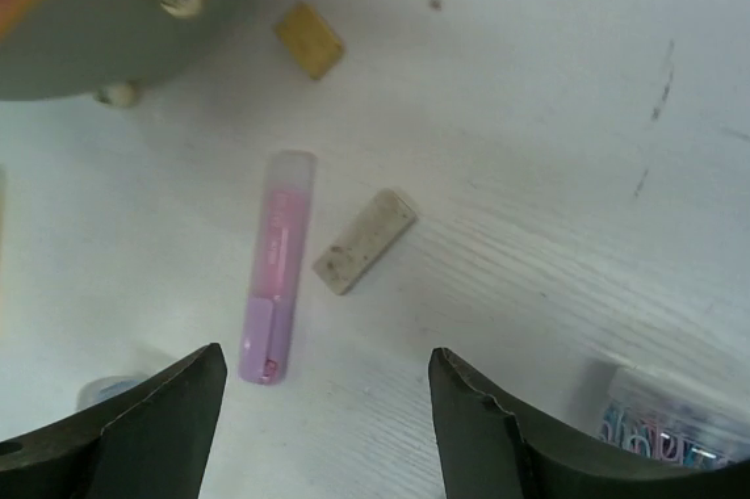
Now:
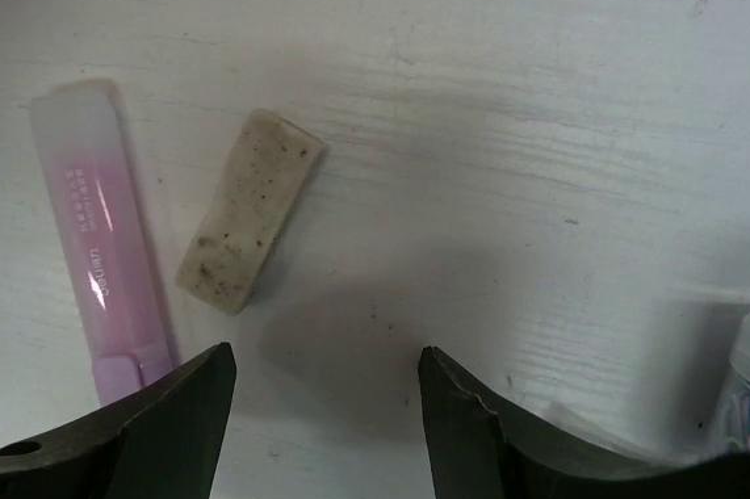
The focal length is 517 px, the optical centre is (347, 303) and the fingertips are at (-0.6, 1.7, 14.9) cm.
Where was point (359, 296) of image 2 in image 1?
[411, 306]
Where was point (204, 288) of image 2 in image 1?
[326, 274]
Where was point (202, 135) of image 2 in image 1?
[352, 194]
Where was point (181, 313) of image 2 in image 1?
[307, 285]
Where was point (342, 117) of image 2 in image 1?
[430, 205]
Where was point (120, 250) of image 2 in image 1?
[288, 241]
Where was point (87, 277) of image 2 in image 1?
[265, 250]
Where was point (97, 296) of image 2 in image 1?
[266, 262]
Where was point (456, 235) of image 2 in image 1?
[475, 285]
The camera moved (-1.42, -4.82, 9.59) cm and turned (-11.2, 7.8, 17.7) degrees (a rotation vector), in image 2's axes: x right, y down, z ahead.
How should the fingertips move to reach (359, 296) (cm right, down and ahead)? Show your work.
Match in image 1: (411, 306)
Lens distortion: small
Corrected for the turn = (411, 306) rotated by (11.2, -7.8, -17.7) degrees = (324, 196)
Disparity in y = 196 - 296 = -100 px
Pixels from centre = 196 - 303 = -107 px
Depth = (focal length * move down - pixels from centre * move ahead) / disparity = (517 * (-4.82) - (-107) * 9.59) / (-100) = (-2491.94 - (-1026.13)) / (-100) = -1465.81 / (-100) = 14.7 cm
Right of the camera = (x - centre x) * depth / focal length = (359 - 347) * 14.7 / 517 = 0.3 cm
Down from the camera = (y - centre y) * depth / focal length = (296 - 303) * 14.7 / 517 = -0.2 cm
Offset = (right, down, depth) - fingertips = (0.3, -0.2, 14.7) - (-0.6, 1.7, 14.9) = (0.9, -1.9, -0.2) cm
Would closing now pinch that exact spot? maybe
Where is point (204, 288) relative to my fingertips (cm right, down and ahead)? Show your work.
Match in image 1: (326, 274)
Lens distortion: small
Corrected for the turn = (326, 274) rotated by (11.2, -7.8, -17.7) degrees = (230, 190)
Disparity in y = 190 - 288 = -98 px
Pixels from centre = 190 - 303 = -113 px
Depth = (focal length * move down - pixels from centre * move ahead) / disparity = (517 * (-4.82) - (-113) * 9.59) / (-98) = (-2491.94 - (-1083.67)) / (-98) = -1408.27 / (-98) = 14.4 cm
Right of the camera = (x - centre x) * depth / focal length = (204 - 347) * 14.4 / 517 = -4.0 cm
Down from the camera = (y - centre y) * depth / focal length = (288 - 303) * 14.4 / 517 = -0.4 cm
Offset = (right, down, depth) - fingertips = (-4.0, -0.4, 14.4) - (-0.6, 1.7, 14.9) = (-3.4, -2.1, -0.5) cm
Would closing now pinch that exact spot? maybe
